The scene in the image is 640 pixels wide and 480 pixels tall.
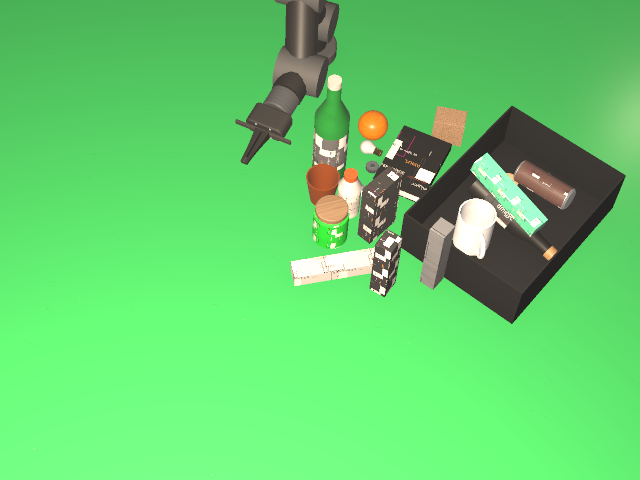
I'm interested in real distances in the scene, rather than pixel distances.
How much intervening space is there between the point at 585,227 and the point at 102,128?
111.3 centimetres

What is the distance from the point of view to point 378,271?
2.444m

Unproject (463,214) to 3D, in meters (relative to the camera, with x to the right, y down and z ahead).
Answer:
(0.311, -0.055, 2.565)

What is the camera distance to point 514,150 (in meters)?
2.741

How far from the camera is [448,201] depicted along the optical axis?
2651mm

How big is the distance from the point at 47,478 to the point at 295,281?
64.2 cm

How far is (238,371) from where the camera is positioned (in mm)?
2393

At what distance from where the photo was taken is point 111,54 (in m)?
2.866

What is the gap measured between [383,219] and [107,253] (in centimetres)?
59.8

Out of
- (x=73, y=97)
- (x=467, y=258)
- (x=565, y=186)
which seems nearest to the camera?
(x=467, y=258)

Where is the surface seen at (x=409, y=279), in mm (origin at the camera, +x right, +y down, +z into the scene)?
(191, 84, 2533)

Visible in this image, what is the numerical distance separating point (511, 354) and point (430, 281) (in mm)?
228

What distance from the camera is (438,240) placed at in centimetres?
237.7

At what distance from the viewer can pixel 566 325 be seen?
2483 millimetres

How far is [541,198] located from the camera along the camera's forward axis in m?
2.665

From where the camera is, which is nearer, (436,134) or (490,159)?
(490,159)

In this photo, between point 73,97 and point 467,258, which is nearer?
point 467,258
